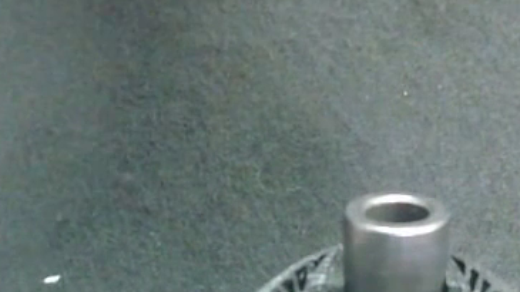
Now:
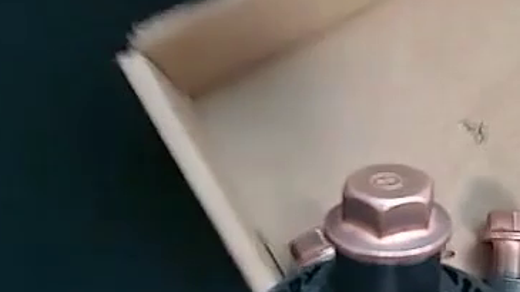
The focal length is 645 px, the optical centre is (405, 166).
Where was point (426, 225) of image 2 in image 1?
moved
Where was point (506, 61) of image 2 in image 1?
out of view
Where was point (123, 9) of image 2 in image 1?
out of view
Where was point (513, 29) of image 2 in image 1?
out of view
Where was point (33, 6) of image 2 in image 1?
out of view
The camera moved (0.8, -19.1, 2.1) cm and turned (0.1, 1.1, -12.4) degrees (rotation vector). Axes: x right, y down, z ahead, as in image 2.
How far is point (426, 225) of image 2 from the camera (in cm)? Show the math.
Same point in image 1: it moved, so can't triangulate
Estimated depth: about 11.7 cm
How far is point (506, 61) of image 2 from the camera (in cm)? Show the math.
Same point in image 1: out of view, so can't triangulate
Estimated depth: about 24.1 cm
